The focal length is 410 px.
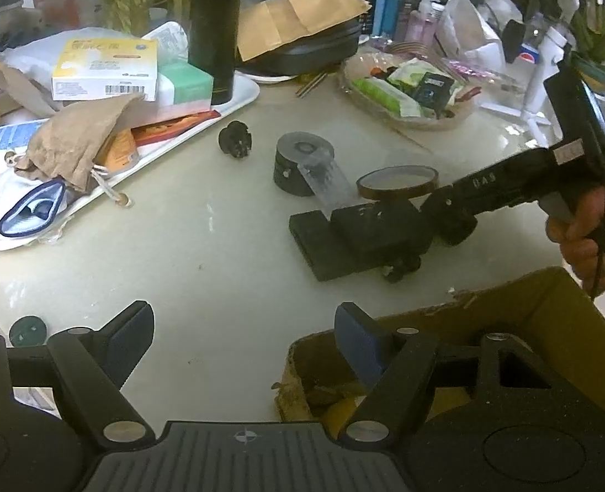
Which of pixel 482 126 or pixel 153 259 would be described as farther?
pixel 482 126

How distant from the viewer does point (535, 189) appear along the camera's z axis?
0.944ft

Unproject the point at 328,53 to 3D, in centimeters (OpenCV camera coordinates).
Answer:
(4.6, -29.2, 58.0)

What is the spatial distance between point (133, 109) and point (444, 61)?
583mm

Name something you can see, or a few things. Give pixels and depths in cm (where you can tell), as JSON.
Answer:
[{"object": "cardboard box", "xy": [525, 334]}, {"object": "white tray", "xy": [227, 110], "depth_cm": 47.2}, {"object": "table", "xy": [194, 207], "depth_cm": 37.3}]

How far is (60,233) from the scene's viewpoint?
0.316 m

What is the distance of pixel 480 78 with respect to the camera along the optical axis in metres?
0.713

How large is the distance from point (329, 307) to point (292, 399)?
0.443 ft

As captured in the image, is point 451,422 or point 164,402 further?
point 164,402

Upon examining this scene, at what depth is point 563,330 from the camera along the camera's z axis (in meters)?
0.273

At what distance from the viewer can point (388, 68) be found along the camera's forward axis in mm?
666

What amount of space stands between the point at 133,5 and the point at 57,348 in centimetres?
53.0

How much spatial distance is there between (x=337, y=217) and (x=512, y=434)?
0.978 feet

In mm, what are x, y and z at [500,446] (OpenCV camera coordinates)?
(34, 33, 57)

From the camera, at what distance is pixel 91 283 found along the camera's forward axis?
0.957 feet

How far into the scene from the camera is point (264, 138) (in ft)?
1.561

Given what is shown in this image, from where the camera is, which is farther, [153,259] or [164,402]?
[153,259]

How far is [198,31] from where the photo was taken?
1.452 ft
